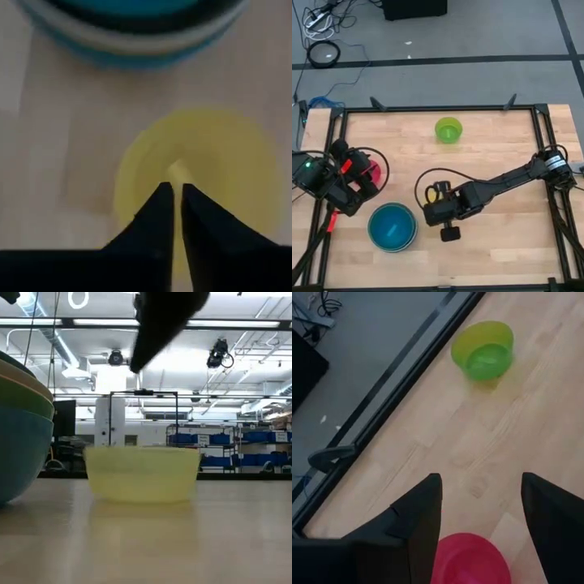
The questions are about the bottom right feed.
1. 0.077 m forward along the gripper axis — would that still leave it short of the pink-red bowl at (x=470, y=558)? (yes/no)
Yes
2. Where is the pink-red bowl at (x=470, y=558) vertically relative to where my hand is pointing, in the wrist camera image in metres?
Down by 0.222 m
